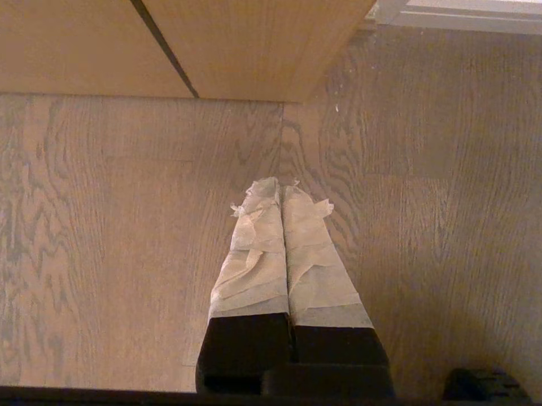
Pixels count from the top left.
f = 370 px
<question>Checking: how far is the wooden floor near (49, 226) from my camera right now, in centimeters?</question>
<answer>about 56.2 centimeters</answer>
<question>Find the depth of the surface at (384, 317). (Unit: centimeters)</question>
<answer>about 61.0 centimeters</answer>
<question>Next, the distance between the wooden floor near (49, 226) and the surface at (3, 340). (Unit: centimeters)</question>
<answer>about 21.4 centimeters</answer>
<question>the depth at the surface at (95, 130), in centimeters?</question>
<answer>about 55.6 centimeters</answer>
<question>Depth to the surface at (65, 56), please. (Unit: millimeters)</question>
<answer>about 354 millimeters</answer>
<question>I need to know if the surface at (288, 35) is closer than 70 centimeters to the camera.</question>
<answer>yep</answer>
